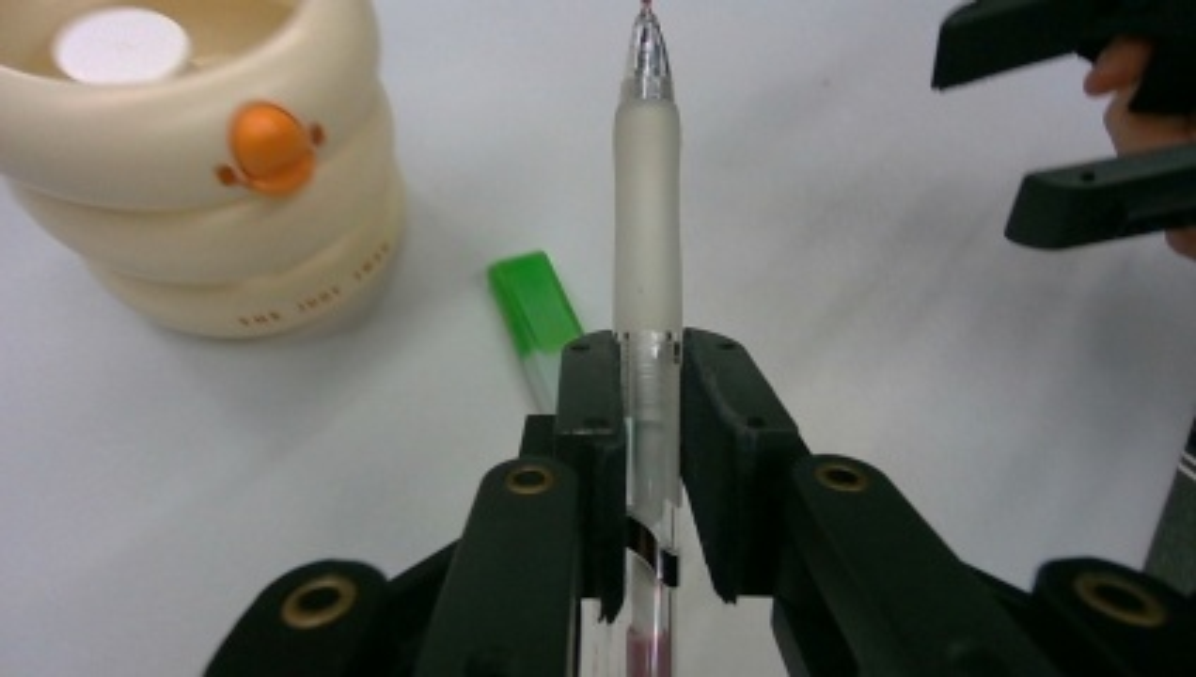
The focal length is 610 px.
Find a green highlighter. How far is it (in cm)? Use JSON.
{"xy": [526, 286], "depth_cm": 22.1}
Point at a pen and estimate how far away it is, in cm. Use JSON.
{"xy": [644, 117], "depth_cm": 10.7}
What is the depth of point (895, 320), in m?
0.259
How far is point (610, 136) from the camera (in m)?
0.283
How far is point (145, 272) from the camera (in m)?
0.166
